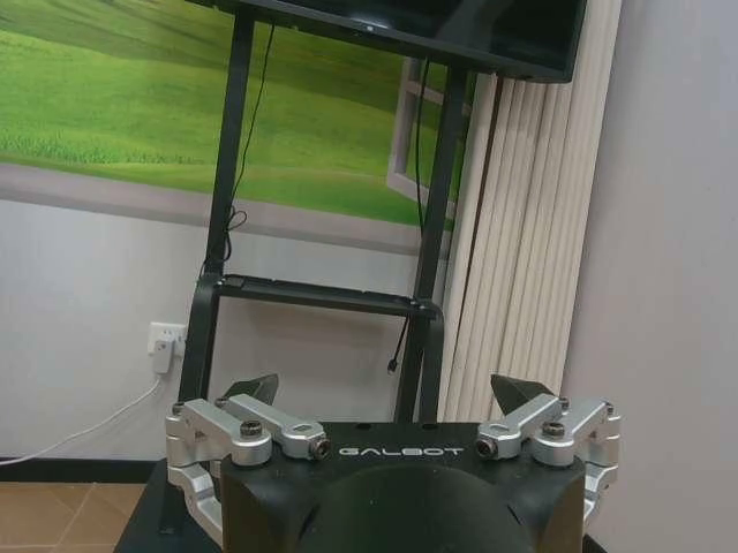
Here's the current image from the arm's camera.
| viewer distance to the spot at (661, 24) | 1088 millimetres |
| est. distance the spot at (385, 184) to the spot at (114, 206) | 676 millimetres |
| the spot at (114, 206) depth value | 1078 millimetres |
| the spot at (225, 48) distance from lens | 1086 millimetres |
